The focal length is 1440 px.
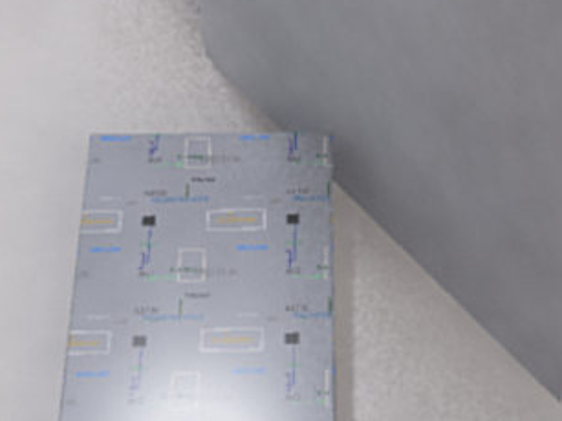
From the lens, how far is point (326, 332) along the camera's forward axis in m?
0.49

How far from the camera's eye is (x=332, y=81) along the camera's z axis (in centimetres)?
53.5

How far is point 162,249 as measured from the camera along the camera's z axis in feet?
1.70

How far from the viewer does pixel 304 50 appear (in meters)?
0.54

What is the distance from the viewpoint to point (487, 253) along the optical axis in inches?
19.72

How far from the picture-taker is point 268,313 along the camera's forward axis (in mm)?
500

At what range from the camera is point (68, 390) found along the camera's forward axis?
0.48 m
